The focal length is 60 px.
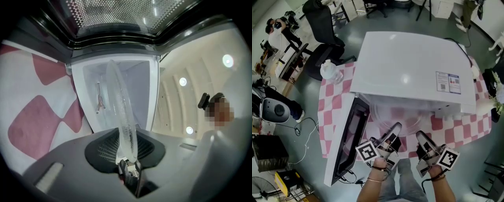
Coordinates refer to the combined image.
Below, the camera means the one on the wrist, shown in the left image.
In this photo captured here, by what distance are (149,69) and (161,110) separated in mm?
5727

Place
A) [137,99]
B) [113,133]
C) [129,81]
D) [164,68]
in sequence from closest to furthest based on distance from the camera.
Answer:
[113,133]
[137,99]
[129,81]
[164,68]

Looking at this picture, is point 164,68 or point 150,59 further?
point 164,68

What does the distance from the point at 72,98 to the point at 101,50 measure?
13.3 centimetres

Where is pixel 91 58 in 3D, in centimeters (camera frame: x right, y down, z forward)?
(-7.6, -9.7, 10.9)

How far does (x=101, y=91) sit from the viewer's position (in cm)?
31.3

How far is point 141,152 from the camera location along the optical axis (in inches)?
2.86

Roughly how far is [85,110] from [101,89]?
0.658ft

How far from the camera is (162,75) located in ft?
14.04

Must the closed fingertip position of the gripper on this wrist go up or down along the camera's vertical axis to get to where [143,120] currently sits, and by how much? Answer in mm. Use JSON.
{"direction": "down", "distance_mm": 36}

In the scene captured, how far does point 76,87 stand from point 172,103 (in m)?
5.35

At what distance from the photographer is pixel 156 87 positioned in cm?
17.5

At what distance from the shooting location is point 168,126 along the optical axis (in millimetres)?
4094

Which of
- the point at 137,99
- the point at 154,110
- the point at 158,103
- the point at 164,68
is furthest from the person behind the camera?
the point at 158,103

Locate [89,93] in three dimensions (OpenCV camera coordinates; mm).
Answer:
(-98, -20, 155)

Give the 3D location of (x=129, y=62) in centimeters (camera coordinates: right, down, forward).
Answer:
(1.2, -10.4, 14.4)

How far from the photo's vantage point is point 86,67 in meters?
0.12

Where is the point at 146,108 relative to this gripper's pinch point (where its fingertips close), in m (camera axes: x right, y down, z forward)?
(0.073, -0.024, 0.100)

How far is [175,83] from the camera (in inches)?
141.93

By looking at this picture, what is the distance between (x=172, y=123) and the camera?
12.218 ft

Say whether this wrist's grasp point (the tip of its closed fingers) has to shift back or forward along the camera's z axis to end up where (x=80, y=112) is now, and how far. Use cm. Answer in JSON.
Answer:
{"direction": "forward", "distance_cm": 4.5}

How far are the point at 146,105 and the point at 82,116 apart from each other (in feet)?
0.71

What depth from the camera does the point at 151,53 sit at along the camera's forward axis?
0.369ft

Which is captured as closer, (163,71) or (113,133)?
(113,133)

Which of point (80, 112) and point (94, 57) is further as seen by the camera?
point (80, 112)

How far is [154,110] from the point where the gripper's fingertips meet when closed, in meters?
0.14

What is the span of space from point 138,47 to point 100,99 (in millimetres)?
265
